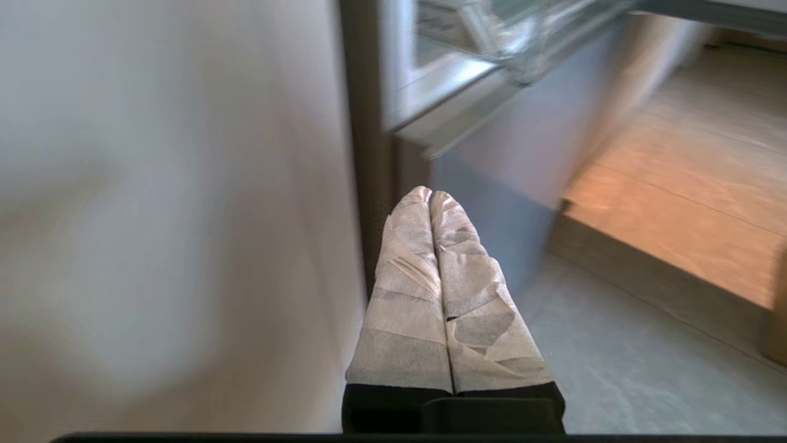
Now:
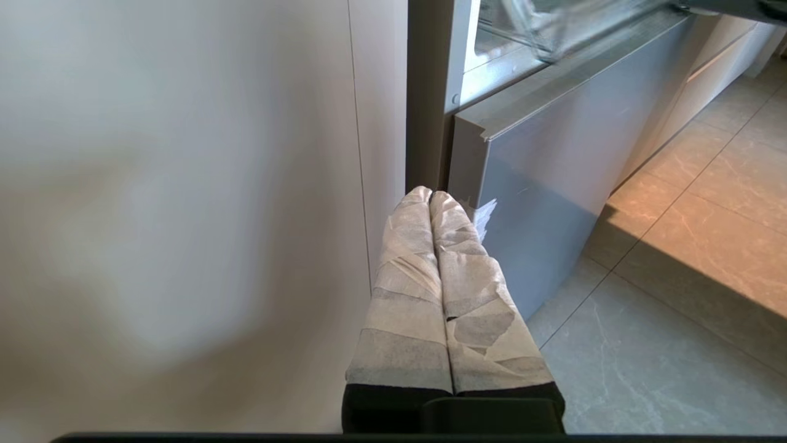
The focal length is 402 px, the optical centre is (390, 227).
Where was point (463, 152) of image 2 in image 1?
[409, 170]
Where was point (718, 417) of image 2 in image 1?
[681, 397]
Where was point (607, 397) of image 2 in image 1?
[579, 390]
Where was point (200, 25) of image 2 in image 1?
[80, 63]
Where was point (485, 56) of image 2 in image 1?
[422, 69]
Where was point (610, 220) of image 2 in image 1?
[567, 213]
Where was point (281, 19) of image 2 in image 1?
[184, 50]
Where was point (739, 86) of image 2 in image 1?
[676, 75]
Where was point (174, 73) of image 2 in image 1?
[55, 120]
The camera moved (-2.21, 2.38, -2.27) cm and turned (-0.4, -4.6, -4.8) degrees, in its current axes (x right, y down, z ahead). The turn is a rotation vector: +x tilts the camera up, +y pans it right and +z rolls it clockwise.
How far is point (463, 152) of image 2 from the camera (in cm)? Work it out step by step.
Match in image 1: (409, 170)
Lens distortion: small
With the camera's turn undone = (409, 170) rotated by (0.4, 4.6, 4.8) degrees = (446, 170)
Shift in y = 170 − 152 = 18 px
Pixels from centre = 170 − 227 = -57 px
Depth = (focal length × move down − pixels from centre × move ahead) ÷ shift = (402 × 2.38 − (-57) × (-2.27)) ÷ 18 = (956.76 − 129.39) ÷ 18 = 827.37 ÷ 18 = 46.0 cm
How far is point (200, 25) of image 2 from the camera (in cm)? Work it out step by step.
Match in image 1: (80, 63)
Lens distortion: small
With the camera's turn undone = (80, 63) rotated by (0.4, 4.6, 4.8) degrees = (142, 46)
Shift in x = 142 − 200 = -58 px
Pixels from centre = 142 − 390 = -248 px
Depth = (focal length × move right − pixels from centre × move ahead) ÷ shift = (402 × (-2.21) − (-248) × (-2.27)) ÷ (-58) = (-888.42 − 562.96) ÷ (-58) = -1451.38 ÷ (-58) = 25.0 cm
